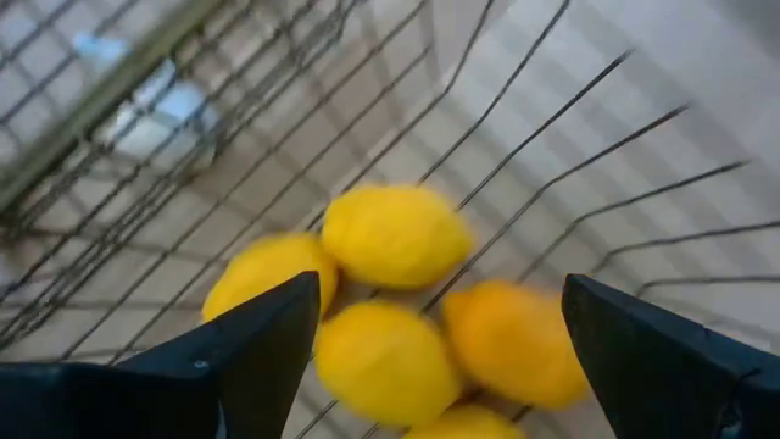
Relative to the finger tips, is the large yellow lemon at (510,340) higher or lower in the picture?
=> Lower.
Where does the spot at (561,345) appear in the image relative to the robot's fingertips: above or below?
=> Below.
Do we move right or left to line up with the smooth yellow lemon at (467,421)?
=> Right.
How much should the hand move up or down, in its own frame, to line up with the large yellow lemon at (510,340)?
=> Down 50 mm.
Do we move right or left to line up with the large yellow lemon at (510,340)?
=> Right.
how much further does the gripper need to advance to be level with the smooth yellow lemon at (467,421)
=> 42 mm.
